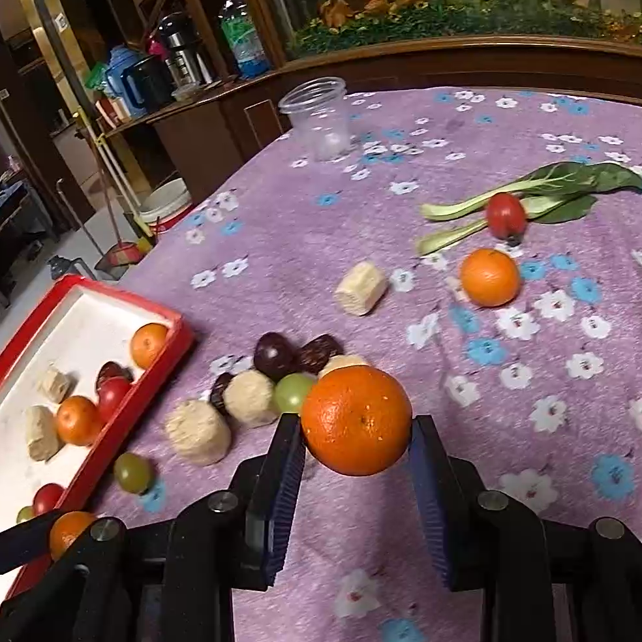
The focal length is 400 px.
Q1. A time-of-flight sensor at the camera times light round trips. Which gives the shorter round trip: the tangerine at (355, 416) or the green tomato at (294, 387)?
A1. the tangerine

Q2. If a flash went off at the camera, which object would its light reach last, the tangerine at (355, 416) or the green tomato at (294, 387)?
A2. the green tomato

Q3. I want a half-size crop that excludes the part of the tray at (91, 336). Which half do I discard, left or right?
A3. left

